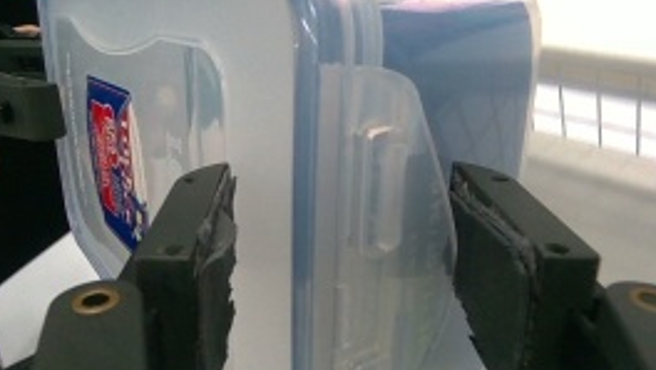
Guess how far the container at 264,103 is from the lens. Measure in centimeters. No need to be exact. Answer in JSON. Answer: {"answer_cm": 9}
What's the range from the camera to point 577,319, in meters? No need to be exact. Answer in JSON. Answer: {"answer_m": 0.07}
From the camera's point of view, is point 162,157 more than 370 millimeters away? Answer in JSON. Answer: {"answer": false}
